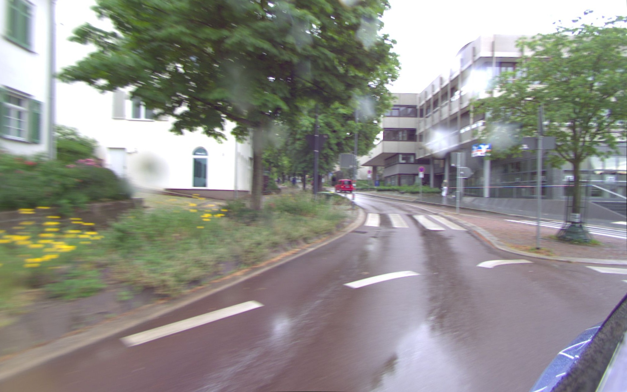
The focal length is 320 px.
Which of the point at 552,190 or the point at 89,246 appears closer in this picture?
the point at 89,246

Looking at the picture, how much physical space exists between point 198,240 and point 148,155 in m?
15.8

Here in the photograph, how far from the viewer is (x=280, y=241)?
6.87 metres

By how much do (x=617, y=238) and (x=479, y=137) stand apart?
5.18 m

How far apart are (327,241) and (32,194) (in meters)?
6.36

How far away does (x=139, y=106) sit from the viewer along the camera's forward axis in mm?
7283

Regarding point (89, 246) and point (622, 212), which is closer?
point (89, 246)

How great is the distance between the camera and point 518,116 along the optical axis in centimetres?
1071

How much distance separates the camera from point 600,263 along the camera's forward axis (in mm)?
6812

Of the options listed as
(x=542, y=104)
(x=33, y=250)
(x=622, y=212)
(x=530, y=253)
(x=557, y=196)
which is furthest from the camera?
(x=557, y=196)

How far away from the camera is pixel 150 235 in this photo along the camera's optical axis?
489 cm

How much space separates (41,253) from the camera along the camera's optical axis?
3546mm

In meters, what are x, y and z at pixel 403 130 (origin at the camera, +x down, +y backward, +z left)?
(-10.51, -57.01, -16.61)

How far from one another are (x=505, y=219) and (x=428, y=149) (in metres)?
25.5

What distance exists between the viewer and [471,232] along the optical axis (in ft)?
34.1

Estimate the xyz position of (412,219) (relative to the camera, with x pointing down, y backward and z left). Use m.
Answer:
(1.14, -14.25, -4.53)

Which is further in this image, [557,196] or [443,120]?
[443,120]

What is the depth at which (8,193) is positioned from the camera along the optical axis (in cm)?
593

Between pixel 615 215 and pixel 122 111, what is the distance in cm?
2779

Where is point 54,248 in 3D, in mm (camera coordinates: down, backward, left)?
(643, -3891, 3061)

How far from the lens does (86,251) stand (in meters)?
4.36

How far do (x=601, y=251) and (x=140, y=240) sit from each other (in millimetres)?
10114

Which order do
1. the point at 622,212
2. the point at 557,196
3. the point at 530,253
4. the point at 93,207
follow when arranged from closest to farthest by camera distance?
the point at 530,253 → the point at 93,207 → the point at 622,212 → the point at 557,196
